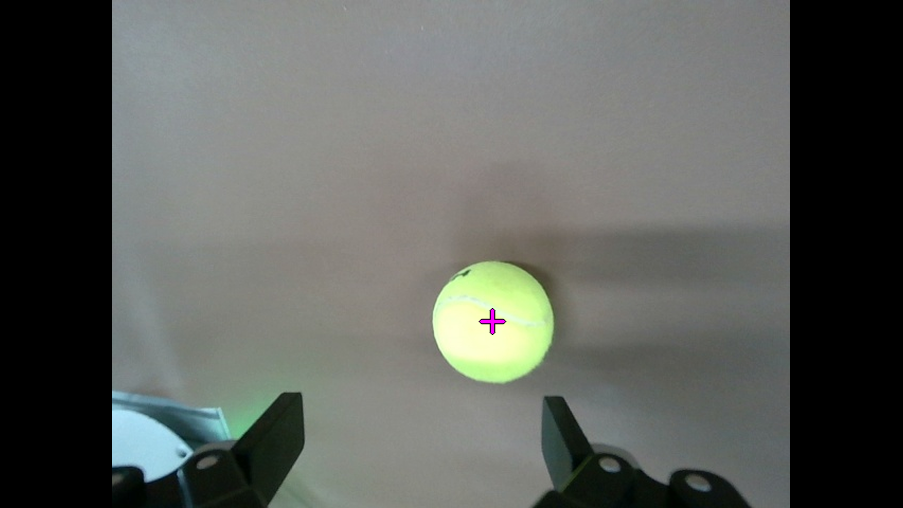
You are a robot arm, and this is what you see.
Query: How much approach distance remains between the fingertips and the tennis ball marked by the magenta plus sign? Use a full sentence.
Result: Projected onto the approach axis, the distance from the fingertips to the tennis ball marked by the magenta plus sign comes to 25 millimetres.
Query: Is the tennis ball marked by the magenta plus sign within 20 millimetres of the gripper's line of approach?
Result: No
